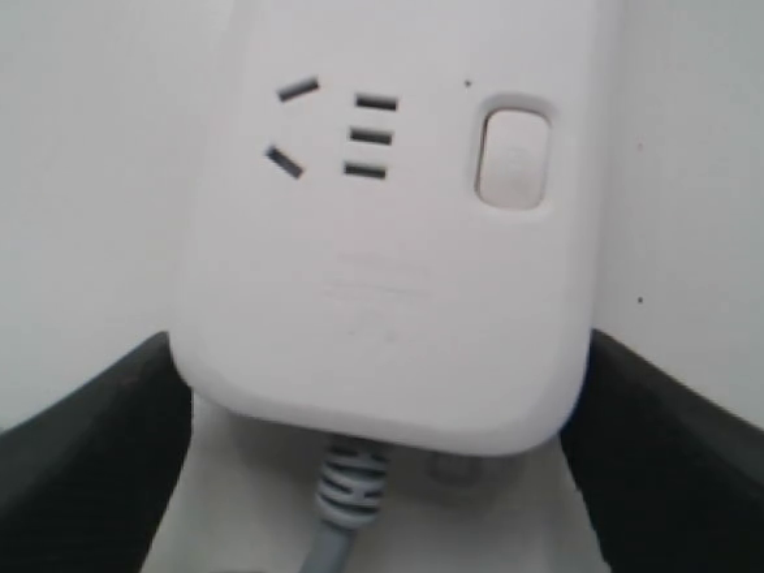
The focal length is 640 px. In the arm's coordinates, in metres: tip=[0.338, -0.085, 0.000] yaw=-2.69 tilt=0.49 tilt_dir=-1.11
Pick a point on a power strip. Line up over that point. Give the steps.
Power strip: pixel (388, 272)
Going straight down, the gripper lands at: (381, 402)
Error right in the picture ≈ 0.001 m
Error up in the picture ≈ 0.023 m
Picture right, in the arm's axes = (cos(yaw), sin(yaw)) = (cos(-2.69), sin(-2.69)) = (-0.900, -0.436)
Picture up, in the arm's axes = (-sin(yaw), cos(yaw)) = (0.436, -0.900)
Move = error right × picture right + error up × picture up = 0.001 × (-0.900, -0.436) + 0.023 × (0.436, -0.900) = (0.009, -0.021) m
Goal = tip + move = (0.338, -0.085) + (0.009, -0.021) = (0.347, -0.106) m
Distance to move = √(0.009² + (-0.021)²) = 0.023 m
Lined up to begin with (within 0.02 m)? 0.023 ≥ 0.02, so no
